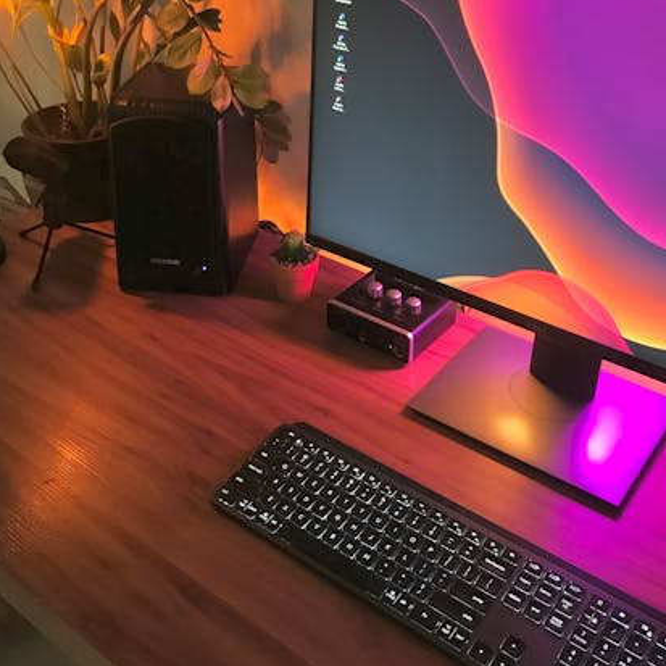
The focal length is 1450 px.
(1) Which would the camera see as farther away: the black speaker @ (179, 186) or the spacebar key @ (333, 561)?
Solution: The black speaker.
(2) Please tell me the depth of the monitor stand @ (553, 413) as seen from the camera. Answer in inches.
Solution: 57.5 inches.
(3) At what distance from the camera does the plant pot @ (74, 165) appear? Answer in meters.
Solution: 1.745 meters.
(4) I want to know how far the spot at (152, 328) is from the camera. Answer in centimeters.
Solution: 159.0 centimeters.
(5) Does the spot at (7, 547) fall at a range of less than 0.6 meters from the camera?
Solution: No.
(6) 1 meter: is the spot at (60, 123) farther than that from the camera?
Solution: Yes.
